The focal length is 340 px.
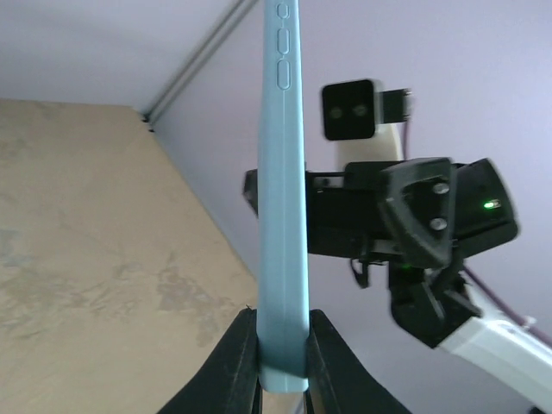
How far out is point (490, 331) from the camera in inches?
11.53

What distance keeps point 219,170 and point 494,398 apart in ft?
2.486

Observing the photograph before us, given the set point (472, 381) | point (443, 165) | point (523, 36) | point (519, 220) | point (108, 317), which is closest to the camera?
point (443, 165)

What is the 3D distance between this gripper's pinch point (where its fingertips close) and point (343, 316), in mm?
725

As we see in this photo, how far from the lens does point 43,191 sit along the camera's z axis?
49.1 centimetres

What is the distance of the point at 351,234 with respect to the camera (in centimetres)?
23.0

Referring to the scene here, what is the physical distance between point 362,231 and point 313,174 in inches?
2.46

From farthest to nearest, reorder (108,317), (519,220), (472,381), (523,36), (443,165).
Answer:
(472,381)
(519,220)
(523,36)
(108,317)
(443,165)

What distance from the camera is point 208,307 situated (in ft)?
1.962

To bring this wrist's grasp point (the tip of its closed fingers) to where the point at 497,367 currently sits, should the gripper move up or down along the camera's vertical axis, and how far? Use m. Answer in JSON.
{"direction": "down", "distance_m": 0.112}

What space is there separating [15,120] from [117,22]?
0.225m

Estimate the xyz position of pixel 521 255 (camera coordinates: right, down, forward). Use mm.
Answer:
(442, 86, 604)

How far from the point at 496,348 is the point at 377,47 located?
52.5cm

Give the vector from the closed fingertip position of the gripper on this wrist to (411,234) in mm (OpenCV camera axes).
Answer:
(65, -21, 71)

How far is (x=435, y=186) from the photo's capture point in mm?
193

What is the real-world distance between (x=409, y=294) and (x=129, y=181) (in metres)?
0.536

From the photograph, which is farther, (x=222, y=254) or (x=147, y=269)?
(x=222, y=254)

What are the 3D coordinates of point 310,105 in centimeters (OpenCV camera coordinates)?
(6.7, -20.8, 68.5)

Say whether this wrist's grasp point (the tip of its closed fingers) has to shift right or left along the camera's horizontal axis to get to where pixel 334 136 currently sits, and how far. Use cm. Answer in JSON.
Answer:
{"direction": "right", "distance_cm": 4.1}

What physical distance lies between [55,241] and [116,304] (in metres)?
0.120

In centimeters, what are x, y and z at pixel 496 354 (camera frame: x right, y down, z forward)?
(19.7, 13.1, 29.9)

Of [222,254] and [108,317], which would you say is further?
[222,254]

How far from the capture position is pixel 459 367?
2.285 feet

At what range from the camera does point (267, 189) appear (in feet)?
0.280

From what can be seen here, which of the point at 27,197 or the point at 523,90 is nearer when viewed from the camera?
the point at 27,197

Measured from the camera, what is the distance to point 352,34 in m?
0.624

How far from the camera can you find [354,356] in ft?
0.208
